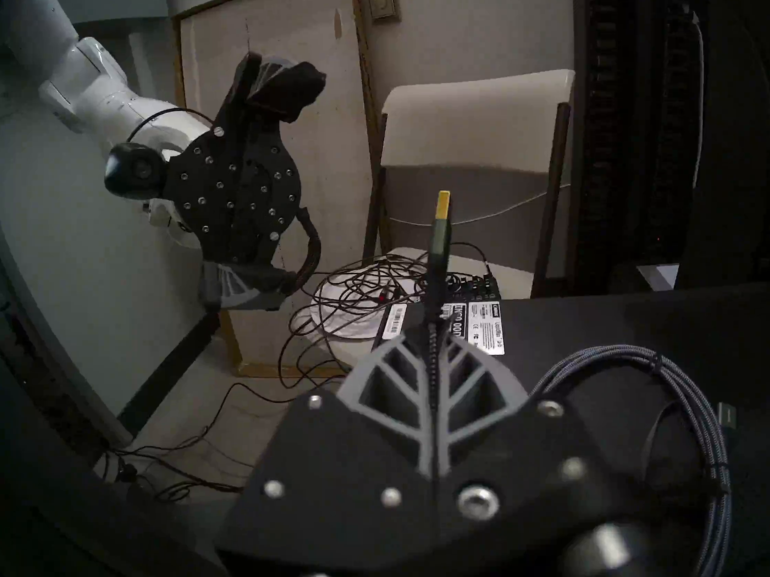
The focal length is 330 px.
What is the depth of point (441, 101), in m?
0.806
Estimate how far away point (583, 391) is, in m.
0.230
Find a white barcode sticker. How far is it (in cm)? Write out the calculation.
Location: (485, 324)
Endpoints: (467, 329), (502, 327)
Size in pixels = √((502 − 467)² + (329 − 327)²) = 35 px
Physical size ≈ 3.1 cm
Depth = focal length × physical size ÷ size in pixels = 330 × 3.1 ÷ 35 = 29.2 cm
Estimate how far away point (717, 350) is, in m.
0.235
